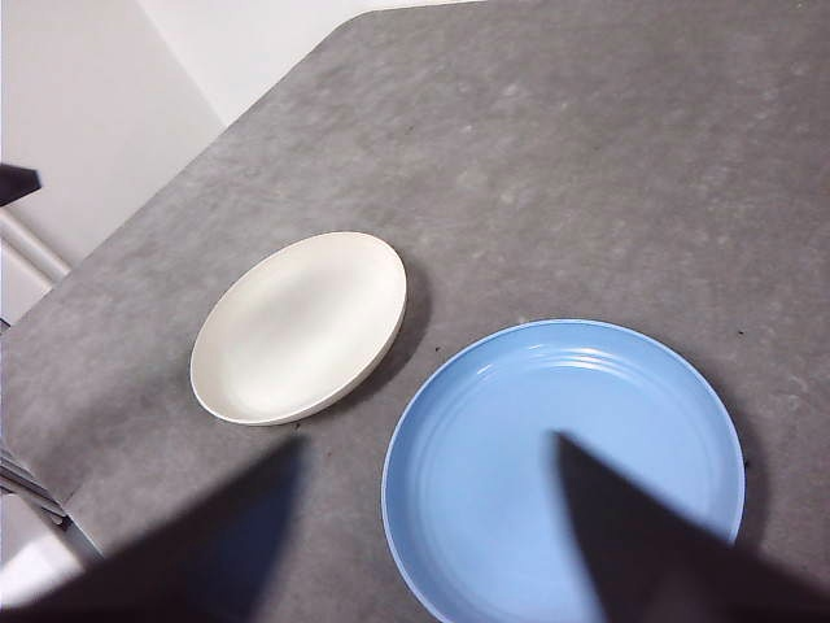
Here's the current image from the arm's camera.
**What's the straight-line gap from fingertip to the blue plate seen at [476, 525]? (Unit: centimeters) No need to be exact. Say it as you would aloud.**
twenty-four centimetres

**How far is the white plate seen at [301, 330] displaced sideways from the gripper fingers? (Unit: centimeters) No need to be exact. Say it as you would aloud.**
eleven centimetres left

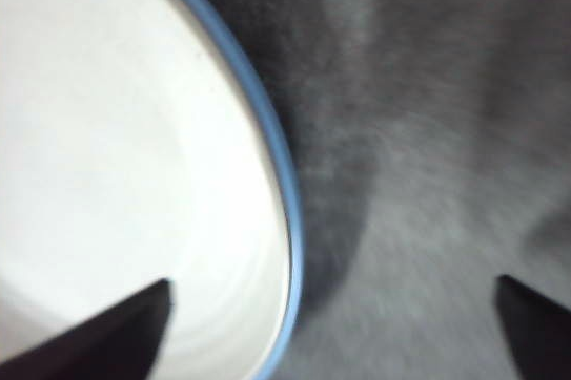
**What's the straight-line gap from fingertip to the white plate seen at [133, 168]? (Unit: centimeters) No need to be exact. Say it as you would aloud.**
eleven centimetres

